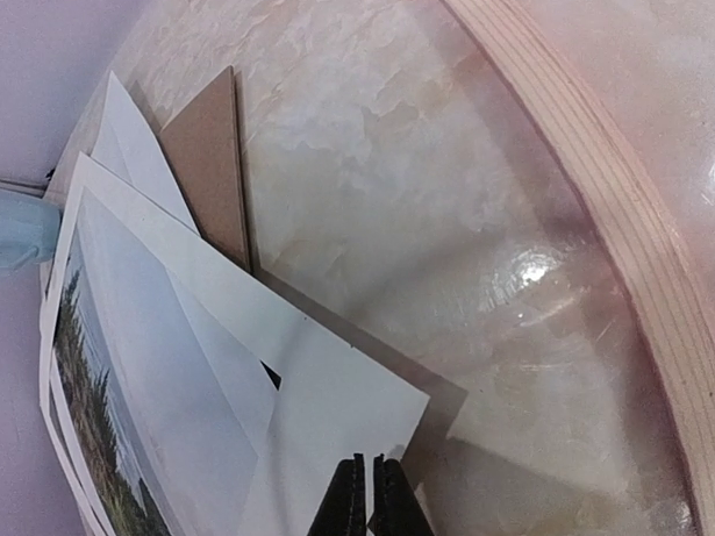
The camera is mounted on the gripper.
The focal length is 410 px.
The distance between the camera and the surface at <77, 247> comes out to 12.0 in.
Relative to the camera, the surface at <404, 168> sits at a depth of 5.2 in.
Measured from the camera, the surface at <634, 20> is 3.6 in away.
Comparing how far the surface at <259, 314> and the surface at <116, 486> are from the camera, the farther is the surface at <116, 486>.
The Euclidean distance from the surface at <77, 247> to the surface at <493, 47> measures 13.9 in.
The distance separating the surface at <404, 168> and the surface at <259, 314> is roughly 3.0 in.
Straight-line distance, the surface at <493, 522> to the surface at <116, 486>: 10.6 in.
